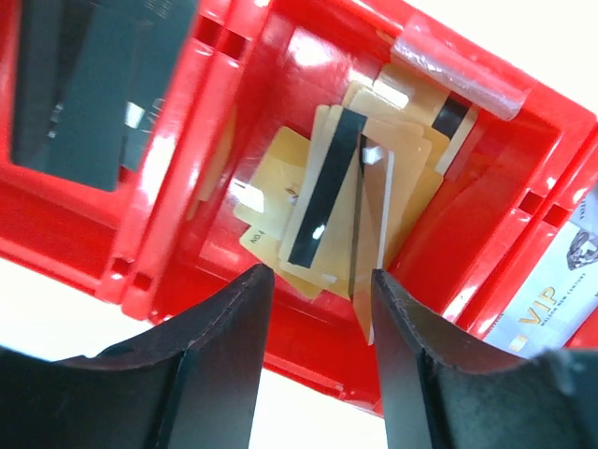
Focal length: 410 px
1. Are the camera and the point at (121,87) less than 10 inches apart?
yes
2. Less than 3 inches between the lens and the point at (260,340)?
no
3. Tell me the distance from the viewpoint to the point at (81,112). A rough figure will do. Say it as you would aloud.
eight inches
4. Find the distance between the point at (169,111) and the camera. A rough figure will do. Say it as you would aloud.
five inches
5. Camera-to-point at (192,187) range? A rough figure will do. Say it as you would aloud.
six inches
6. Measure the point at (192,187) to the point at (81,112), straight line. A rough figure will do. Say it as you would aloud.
four inches
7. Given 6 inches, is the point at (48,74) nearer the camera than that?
no
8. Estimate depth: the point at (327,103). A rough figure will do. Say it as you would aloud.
eight inches
